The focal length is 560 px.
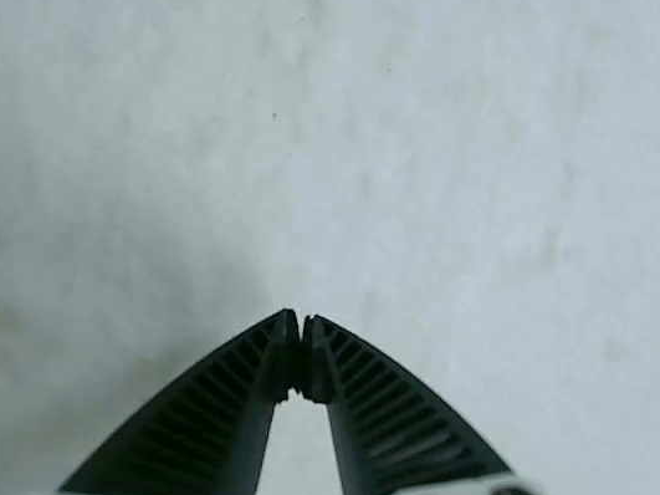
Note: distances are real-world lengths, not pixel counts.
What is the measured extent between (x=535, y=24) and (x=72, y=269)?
16.5cm

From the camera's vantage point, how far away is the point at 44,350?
139 mm

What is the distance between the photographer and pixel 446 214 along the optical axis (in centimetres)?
18.0

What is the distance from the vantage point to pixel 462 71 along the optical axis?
0.182 meters

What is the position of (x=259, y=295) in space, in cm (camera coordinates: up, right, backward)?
(-1.4, -2.0, -15.9)

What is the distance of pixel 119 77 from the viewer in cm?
14.6

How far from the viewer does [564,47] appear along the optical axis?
0.197 metres

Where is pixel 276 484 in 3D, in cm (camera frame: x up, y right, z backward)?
(-7.0, -1.6, -16.4)

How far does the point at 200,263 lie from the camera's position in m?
0.153

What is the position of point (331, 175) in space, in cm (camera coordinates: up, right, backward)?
(2.1, 0.0, -16.6)

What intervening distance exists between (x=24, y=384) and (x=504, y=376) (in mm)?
145

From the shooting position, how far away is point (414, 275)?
0.579 feet

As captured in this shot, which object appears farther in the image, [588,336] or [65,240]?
[588,336]

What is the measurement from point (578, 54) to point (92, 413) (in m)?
0.193

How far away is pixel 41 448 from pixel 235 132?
0.094 m

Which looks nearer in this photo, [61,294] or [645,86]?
[61,294]

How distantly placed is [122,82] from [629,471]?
0.217 meters

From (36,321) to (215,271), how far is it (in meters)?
0.044

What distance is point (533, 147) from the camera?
193 millimetres

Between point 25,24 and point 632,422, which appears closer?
point 25,24

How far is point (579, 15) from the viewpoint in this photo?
19.9 cm
